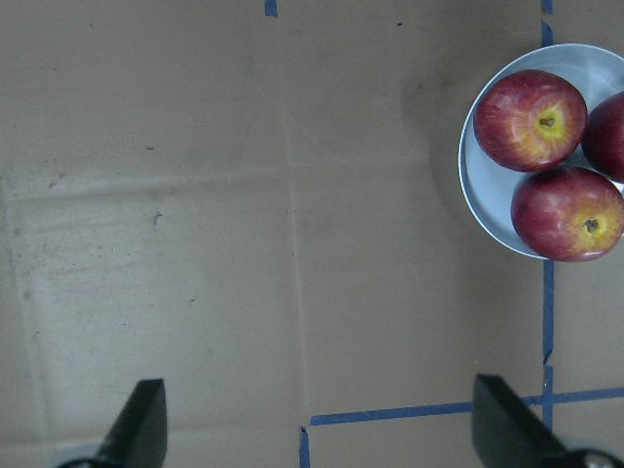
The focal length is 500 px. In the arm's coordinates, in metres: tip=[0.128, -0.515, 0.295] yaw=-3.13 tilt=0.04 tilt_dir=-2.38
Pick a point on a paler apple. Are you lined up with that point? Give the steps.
Paler apple: at (531, 115)
Spot straight below the gripper: (286, 247)
Offset right in the image ≈ 0.180 m
Offset up in the image ≈ 0.104 m
Image right, in the arm's axes = (cos(yaw), sin(yaw)) = (cos(-3.13), sin(-3.13)) = (-1.000, -0.012)
Image up, in the arm's axes = (-sin(yaw), cos(yaw)) = (0.012, -1.000)
Move = offset right · image right + offset up · image up = 0.180 · (-1.000, -0.012) + 0.104 · (0.012, -1.000) = (-0.179, -0.106) m
New position = tip + move = (0.128, -0.515) + (-0.179, -0.106) = (-0.051, -0.621) m
Distance to move = √((-0.179)² + (-0.106)²) = 0.208 m
Lined up (within 0.02 m)? 0.208 ≥ 0.02, so no
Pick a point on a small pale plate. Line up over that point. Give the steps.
Small pale plate: at (591, 68)
Spot straight below the gripper: (286, 247)
Offset right in the image ≈ 0.263 m
Offset up in the image ≈ 0.148 m
Image right, in the arm's axes = (cos(yaw), sin(yaw)) = (cos(-3.13), sin(-3.13)) = (-1.000, -0.012)
Image up, in the arm's axes = (-sin(yaw), cos(yaw)) = (0.012, -1.000)
Move = offset right · image right + offset up · image up = 0.263 · (-1.000, -0.012) + 0.148 · (0.012, -1.000) = (-0.261, -0.151) m
New position = tip + move = (0.128, -0.515) + (-0.261, -0.151) = (-0.133, -0.666) m
Distance to move = √((-0.261)² + (-0.151)²) = 0.302 m
Lined up before moving (within 0.02 m)? 0.302 ≥ 0.02, so no
